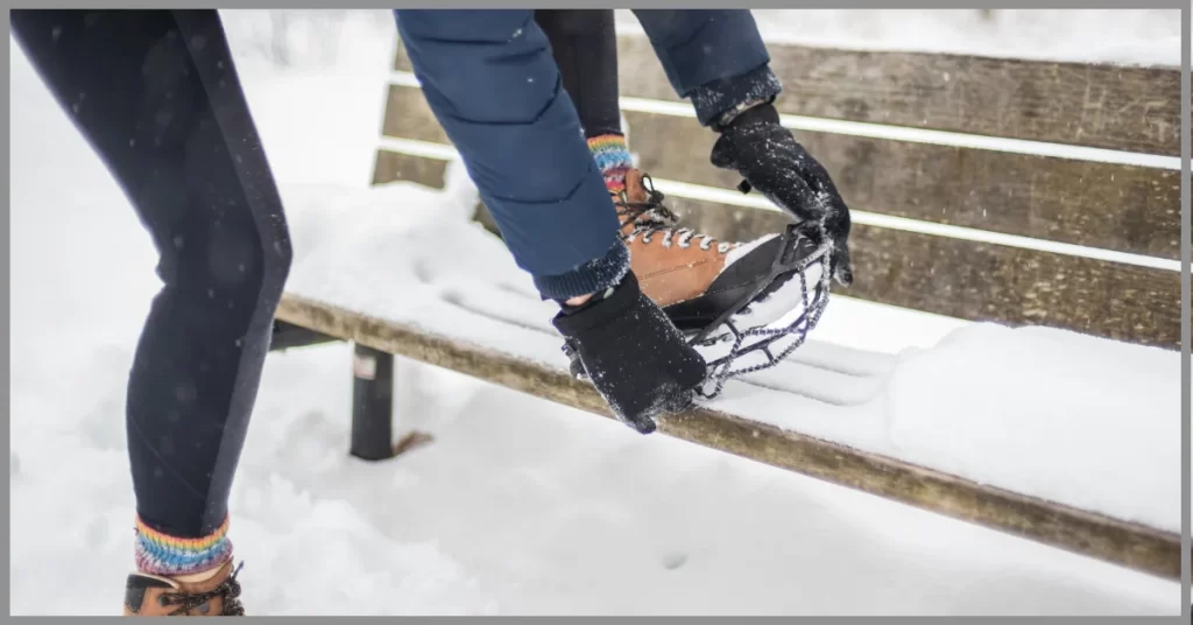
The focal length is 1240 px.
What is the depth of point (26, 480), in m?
1.597
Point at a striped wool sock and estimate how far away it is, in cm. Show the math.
Pixel: (181, 550)
Edge pixels: (136, 552), (231, 549)
Span in pixels = sqrt((231 - 136)**2 + (552 - 549)**2) = 95 px
Actual span ~ 9.0 cm
Distance = focal length * actual span / span in pixels = 1240 * 9.0 / 95 = 117.5 cm
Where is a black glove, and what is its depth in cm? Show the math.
Pixel: (786, 176)
Edge pixels: (734, 118), (851, 281)
Span in pixels = sqrt((851 - 734)**2 + (281 - 118)**2) = 201 px
Actual span ~ 21.0 cm
Distance = focal length * actual span / span in pixels = 1240 * 21.0 / 201 = 129.6 cm
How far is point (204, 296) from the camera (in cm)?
113.1
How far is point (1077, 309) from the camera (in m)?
1.553
